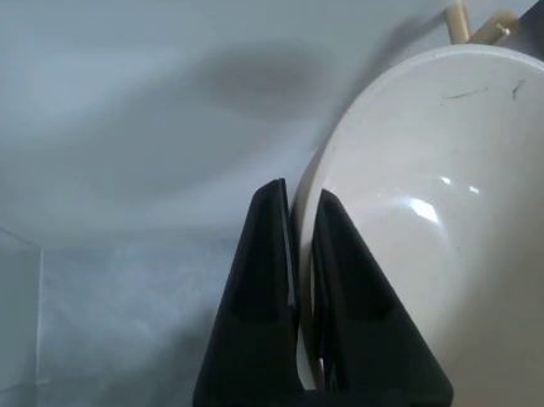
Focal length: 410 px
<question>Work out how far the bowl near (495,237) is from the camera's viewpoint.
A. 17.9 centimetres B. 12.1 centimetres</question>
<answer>A</answer>
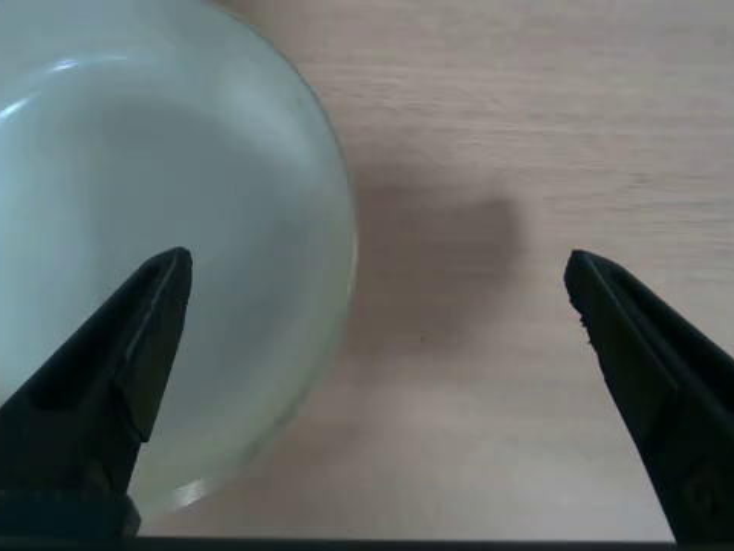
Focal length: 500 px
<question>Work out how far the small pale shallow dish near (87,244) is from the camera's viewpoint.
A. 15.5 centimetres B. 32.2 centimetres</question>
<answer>A</answer>
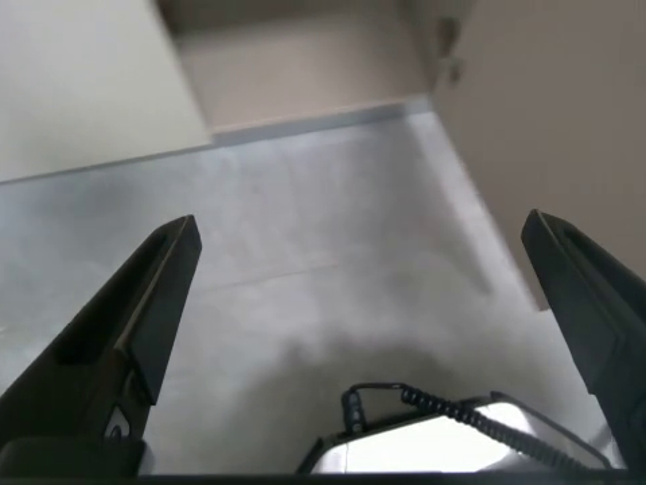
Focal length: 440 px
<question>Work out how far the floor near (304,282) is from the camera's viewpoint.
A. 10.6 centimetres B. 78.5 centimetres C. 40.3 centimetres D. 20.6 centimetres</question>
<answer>B</answer>
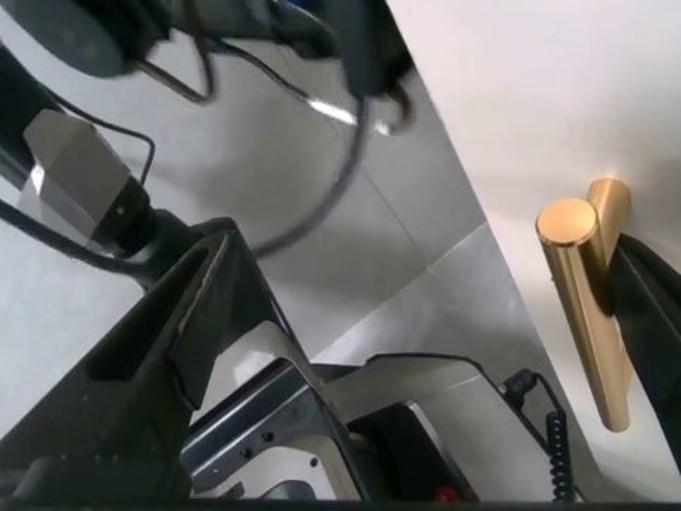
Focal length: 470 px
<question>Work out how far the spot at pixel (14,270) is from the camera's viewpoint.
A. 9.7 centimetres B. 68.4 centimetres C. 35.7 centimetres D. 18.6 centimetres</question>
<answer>B</answer>
